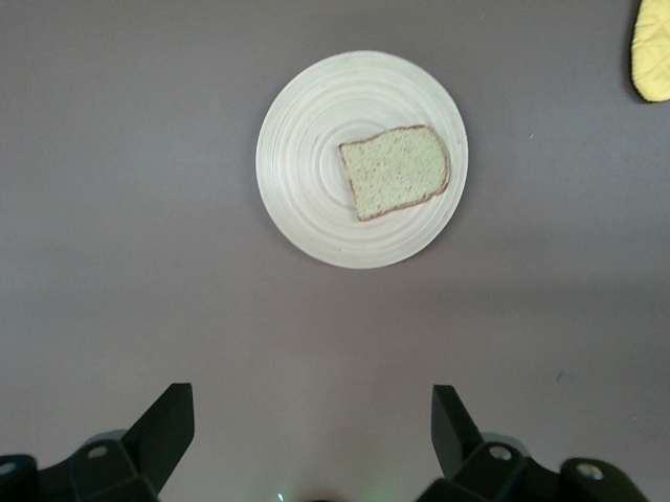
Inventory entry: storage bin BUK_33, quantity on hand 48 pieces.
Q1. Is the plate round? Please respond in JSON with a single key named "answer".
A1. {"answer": "yes"}

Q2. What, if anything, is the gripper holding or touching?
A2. The gripper does not appear to be holding or touching anything.

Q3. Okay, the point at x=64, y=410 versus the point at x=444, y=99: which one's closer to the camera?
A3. the point at x=444, y=99

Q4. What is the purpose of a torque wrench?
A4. A torque wrench is used to tighten a fastener to a specified torque.

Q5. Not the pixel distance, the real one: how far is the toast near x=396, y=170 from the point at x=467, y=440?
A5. around 0.497 m

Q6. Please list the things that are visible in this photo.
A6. The photo shows a slice of bread, a round white plate, part of a yellow object, a grey surface and two black gripper fingers.

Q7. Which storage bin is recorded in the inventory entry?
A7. BUK_33

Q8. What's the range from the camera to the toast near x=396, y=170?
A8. around 0.578 m

